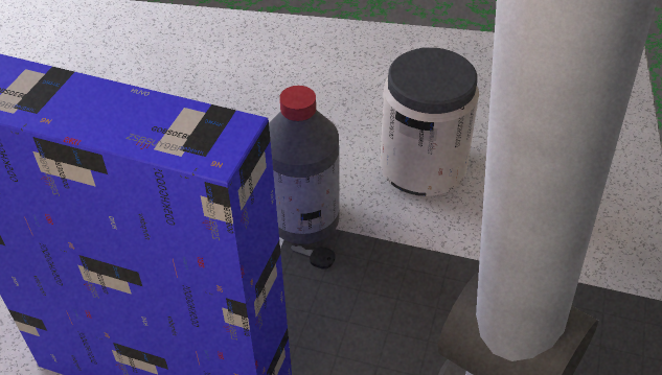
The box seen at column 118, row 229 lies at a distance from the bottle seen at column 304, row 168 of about 23.5 centimeters.
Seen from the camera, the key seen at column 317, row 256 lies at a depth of 74.2 centimeters.
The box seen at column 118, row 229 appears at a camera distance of 47.6 centimeters.
